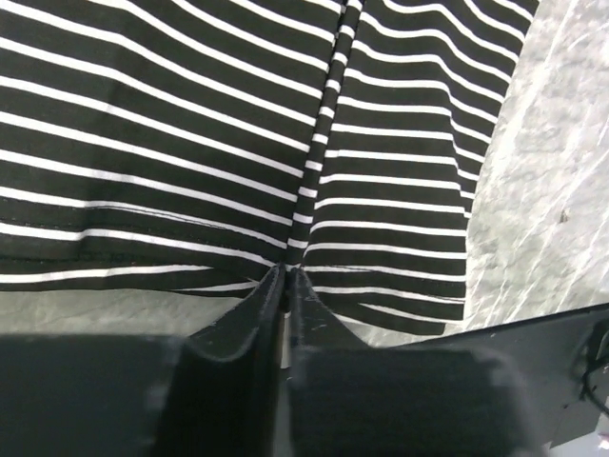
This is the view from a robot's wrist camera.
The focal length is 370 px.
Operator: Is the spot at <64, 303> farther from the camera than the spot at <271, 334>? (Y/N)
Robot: Y
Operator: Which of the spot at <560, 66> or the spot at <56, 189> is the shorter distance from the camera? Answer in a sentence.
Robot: The spot at <56, 189> sits closer.
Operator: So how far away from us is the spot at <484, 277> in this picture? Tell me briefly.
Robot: 8.8 in from the camera.
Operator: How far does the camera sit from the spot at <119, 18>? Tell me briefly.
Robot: Maybe 4.5 in.
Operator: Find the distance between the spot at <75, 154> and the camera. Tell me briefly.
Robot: About 4.6 in.
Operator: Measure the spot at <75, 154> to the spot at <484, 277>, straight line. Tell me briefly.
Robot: Just about 8.6 in.
